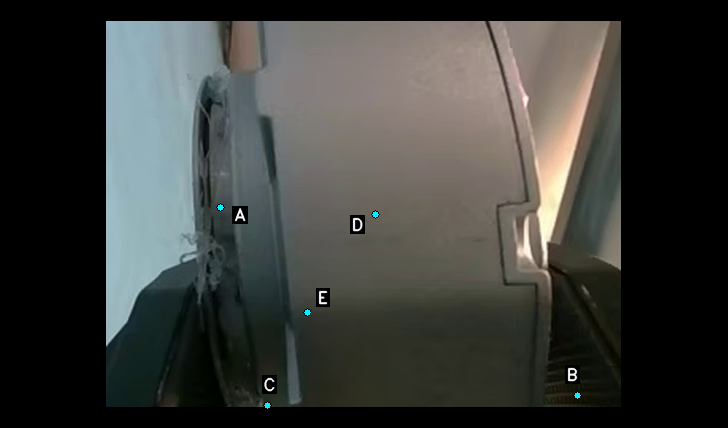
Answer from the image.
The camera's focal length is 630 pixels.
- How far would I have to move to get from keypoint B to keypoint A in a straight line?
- 51 millimetres
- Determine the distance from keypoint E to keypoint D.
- 14 millimetres
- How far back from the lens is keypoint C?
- 82 millimetres
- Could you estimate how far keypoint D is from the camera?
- 75 millimetres
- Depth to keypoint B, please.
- 82 millimetres
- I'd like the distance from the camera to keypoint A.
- 79 millimetres
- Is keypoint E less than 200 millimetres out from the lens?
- yes
